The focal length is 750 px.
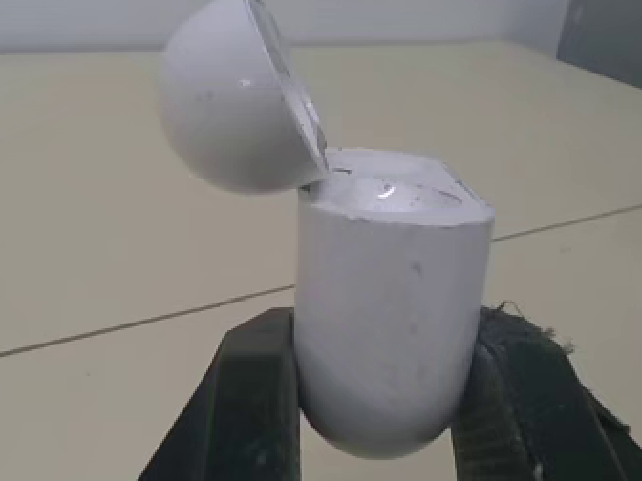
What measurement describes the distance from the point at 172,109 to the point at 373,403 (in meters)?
0.036

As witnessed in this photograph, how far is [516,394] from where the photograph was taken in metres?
0.070

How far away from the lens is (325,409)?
80mm

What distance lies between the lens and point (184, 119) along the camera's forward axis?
2.95 inches

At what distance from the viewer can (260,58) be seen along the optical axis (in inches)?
2.84

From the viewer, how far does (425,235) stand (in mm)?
72

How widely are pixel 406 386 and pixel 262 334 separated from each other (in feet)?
0.052

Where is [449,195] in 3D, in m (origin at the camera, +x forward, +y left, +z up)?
(0.077, -0.013, 0.005)

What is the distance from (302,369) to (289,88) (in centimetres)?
3.0

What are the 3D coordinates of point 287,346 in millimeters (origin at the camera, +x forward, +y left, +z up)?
(79, 4, -11)

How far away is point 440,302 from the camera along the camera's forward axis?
75 mm

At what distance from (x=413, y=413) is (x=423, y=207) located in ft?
0.071

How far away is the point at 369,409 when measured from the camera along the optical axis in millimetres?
78

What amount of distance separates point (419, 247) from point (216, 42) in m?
0.028

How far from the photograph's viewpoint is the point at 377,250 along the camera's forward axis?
7.2 centimetres

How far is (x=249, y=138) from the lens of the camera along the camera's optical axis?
0.243 feet

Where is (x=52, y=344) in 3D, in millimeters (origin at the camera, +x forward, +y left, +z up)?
(250, 90, -35)
